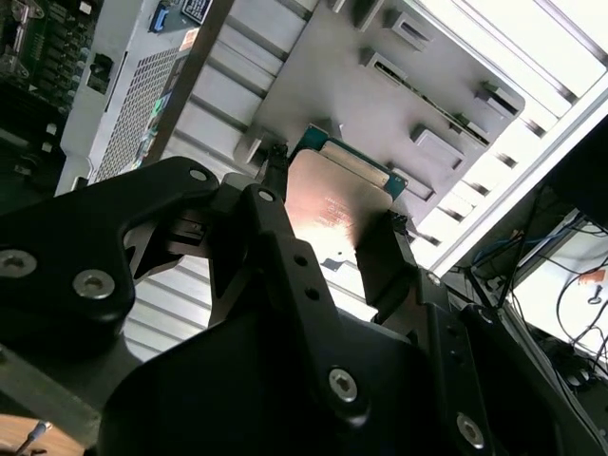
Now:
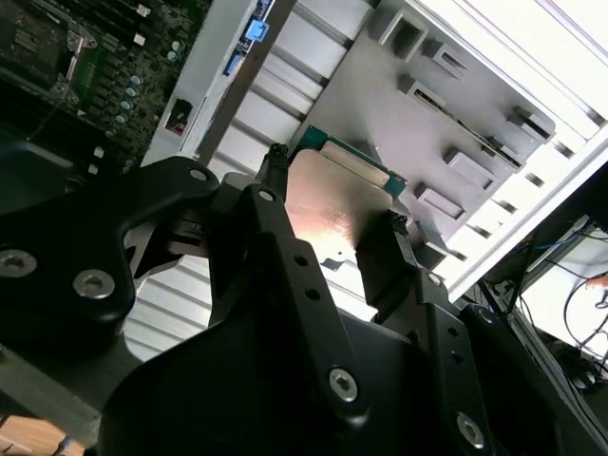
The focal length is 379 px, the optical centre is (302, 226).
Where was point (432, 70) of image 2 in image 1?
[394, 42]
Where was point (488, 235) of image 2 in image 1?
[461, 218]
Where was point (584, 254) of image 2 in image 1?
[576, 248]
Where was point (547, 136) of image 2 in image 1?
[515, 112]
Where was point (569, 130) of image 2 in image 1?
[540, 108]
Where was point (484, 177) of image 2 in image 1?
[452, 156]
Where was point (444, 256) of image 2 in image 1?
[413, 238]
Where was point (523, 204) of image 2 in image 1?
[496, 186]
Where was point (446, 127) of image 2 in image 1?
[412, 103]
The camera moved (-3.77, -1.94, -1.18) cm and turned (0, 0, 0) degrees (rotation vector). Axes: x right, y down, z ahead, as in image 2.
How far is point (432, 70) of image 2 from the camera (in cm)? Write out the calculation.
Same point in image 1: (394, 42)
Lens distortion: small
Without the rotation = (394, 42) rotated by (0, 0, 0) degrees = (394, 42)
Disparity in x = 394 − 432 = -38 px
Pixels from centre = 394 − 302 = 92 px
Depth = (focal length × move right − pixels from centre × move ahead) ÷ disparity = (379 × (-3.77) − 92 × (-1.18)) ÷ (-38) = (-1428.83 − (-108.56)) ÷ (-38) = -1320.27 ÷ (-38) = 34.7 cm
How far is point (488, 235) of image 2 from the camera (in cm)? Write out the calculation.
Same point in image 1: (461, 218)
Lens distortion: small
Without the rotation = (461, 218) rotated by (0, 0, 0) degrees = (461, 218)
Disparity in x = 461 − 488 = -27 px
Pixels from centre = 461 − 302 = 159 px
Depth = (focal length × move right − pixels from centre × move ahead) ÷ disparity = (379 × (-3.77) − 159 × (-1.18)) ÷ (-27) = (-1428.83 − (-187.62)) ÷ (-27) = -1241.21 ÷ (-27) = 46.0 cm
